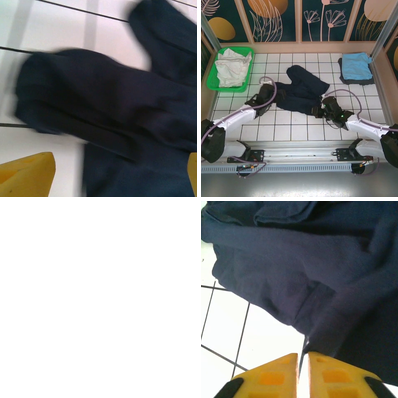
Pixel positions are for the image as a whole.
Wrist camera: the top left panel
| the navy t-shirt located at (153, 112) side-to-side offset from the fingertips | 46 mm right. |
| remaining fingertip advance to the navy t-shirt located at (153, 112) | 134 mm. |
